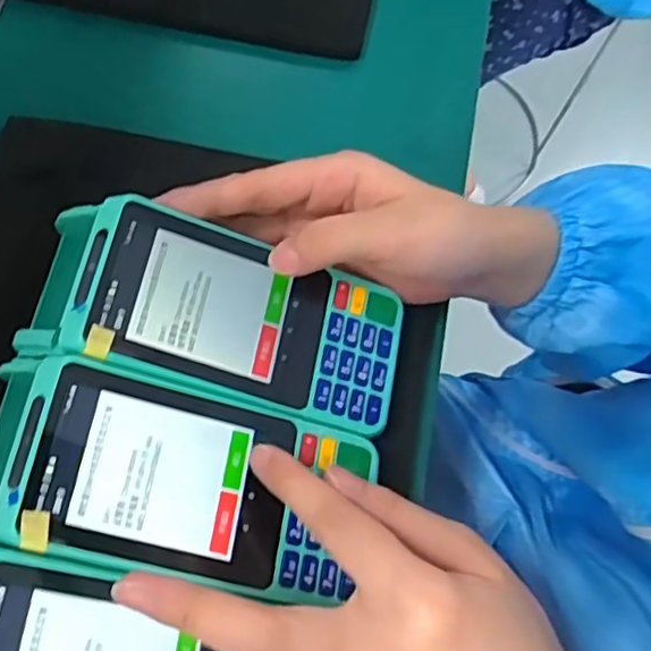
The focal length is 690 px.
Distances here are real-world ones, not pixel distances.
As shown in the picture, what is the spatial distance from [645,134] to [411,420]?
1.526 metres

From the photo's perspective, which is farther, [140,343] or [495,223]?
[495,223]

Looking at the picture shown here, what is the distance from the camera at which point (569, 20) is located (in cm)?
78.7

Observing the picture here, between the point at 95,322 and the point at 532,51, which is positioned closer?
the point at 95,322

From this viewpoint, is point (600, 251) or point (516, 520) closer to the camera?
point (600, 251)

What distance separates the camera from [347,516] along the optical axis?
0.246 m

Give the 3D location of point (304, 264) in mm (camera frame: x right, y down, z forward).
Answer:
(-10, -26, 296)

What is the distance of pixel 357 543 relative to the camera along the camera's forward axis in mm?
238

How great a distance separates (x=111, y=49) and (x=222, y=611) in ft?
1.138

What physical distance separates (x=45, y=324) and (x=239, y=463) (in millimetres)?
103

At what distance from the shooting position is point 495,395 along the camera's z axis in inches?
21.66

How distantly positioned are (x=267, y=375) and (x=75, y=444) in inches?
3.40

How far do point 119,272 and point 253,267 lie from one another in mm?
61

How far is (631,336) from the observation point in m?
0.359

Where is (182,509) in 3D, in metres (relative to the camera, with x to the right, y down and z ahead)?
(-0.057, 0.073, 0.269)

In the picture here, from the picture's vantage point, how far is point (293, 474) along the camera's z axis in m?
0.257

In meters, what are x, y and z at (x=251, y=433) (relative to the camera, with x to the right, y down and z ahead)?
(-0.032, 0.045, 0.288)

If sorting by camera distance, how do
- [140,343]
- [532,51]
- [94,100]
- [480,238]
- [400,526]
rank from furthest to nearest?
[532,51] → [94,100] → [480,238] → [140,343] → [400,526]

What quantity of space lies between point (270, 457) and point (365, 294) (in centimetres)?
10.2

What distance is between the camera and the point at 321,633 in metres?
0.216

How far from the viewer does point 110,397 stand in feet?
0.883

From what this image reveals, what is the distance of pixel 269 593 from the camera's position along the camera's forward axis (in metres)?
0.273

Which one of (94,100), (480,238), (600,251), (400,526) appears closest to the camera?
(400,526)
